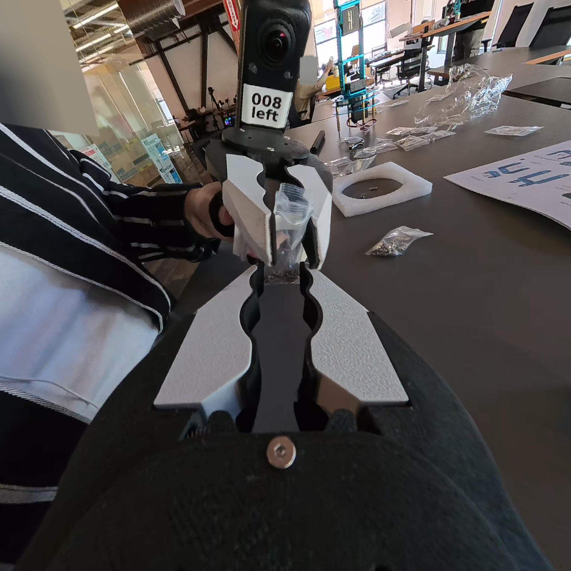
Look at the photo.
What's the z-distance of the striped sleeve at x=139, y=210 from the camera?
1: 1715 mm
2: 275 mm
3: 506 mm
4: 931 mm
2: 275 mm
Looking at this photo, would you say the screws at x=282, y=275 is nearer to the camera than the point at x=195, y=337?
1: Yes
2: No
2: No
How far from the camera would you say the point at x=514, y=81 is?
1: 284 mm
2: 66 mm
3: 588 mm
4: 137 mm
3: 588 mm
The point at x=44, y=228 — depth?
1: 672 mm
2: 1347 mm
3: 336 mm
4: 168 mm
4: 168 mm
